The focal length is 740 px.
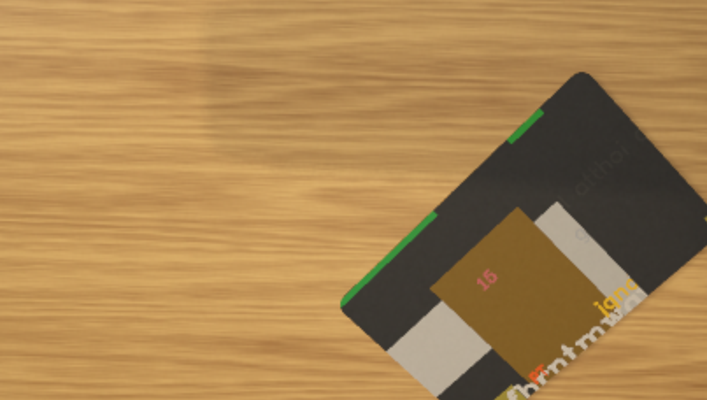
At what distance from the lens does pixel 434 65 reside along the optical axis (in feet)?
0.578

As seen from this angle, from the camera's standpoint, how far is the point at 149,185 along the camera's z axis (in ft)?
0.645

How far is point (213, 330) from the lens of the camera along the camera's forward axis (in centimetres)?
20.3

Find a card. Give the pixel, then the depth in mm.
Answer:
[532,257], 181 mm

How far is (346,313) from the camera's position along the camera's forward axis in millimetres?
194

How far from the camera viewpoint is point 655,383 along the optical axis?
183mm

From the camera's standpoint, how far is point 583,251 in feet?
0.585

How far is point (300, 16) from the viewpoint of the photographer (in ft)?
0.590

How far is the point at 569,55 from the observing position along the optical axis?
0.170m
